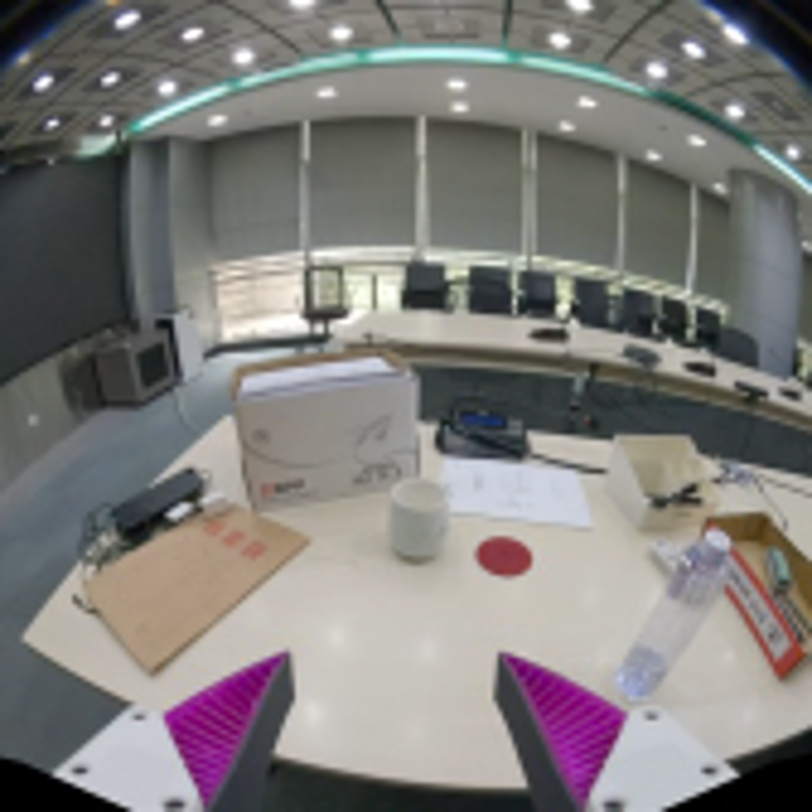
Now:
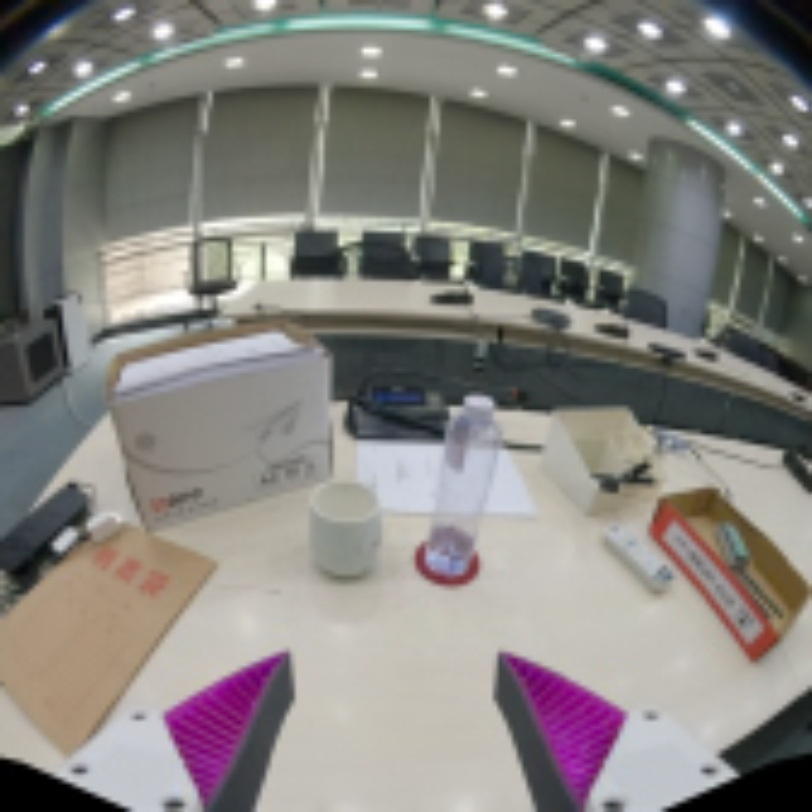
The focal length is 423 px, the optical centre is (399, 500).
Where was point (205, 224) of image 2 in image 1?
[316, 252]
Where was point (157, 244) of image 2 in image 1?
[268, 267]
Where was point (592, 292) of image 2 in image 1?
[691, 331]
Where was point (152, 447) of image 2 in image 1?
[266, 441]
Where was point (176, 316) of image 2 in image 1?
[289, 339]
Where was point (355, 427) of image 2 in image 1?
[443, 444]
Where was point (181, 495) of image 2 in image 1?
[286, 484]
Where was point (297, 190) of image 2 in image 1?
[405, 223]
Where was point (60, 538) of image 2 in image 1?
[174, 509]
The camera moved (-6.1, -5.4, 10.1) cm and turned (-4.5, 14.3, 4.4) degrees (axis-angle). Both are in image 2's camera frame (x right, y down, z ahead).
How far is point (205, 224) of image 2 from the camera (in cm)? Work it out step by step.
Same point in image 1: (316, 252)
Lens distortion: too large to triangulate
Depth by eye ≈ 374.5 cm
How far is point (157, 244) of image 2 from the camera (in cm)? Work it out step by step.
Same point in image 1: (268, 267)
Lens distortion: too large to triangulate
Depth by eye ≈ 366.2 cm
